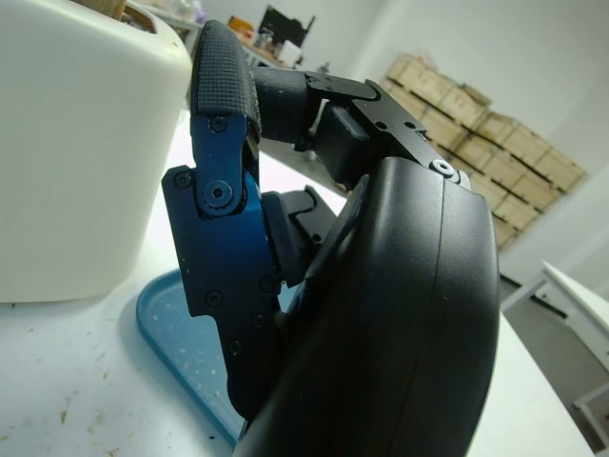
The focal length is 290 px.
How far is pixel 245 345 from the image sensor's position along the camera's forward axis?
69 millimetres

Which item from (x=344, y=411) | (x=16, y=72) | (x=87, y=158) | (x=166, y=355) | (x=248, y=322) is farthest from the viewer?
(x=166, y=355)

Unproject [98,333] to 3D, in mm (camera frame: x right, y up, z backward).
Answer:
(-124, -68, -179)

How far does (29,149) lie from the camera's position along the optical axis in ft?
0.397

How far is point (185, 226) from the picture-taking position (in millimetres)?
70

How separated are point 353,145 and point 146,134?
11.0cm

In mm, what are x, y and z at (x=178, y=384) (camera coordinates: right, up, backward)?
(-74, -99, -179)

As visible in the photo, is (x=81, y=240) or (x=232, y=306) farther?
(x=81, y=240)

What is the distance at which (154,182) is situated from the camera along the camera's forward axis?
0.582 feet

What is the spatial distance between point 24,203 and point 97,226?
0.034 meters

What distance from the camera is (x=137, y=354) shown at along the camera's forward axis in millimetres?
181

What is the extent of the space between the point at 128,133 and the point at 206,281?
109 millimetres

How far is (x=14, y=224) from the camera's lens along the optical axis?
13.7 cm

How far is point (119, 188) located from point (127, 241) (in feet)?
0.147

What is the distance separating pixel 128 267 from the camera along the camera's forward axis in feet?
0.669

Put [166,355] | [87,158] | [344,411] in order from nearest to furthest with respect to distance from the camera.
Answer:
[344,411] → [87,158] → [166,355]

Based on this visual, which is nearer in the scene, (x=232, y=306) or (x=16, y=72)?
(x=232, y=306)

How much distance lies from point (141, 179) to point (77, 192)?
0.031 metres

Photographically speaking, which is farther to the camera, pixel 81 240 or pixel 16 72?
pixel 81 240

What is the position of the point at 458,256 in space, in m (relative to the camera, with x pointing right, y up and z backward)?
(0.034, -0.007, -0.060)

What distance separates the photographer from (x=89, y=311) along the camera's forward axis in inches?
7.34

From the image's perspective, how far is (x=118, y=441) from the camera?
0.474 feet

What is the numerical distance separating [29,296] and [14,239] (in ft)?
0.142
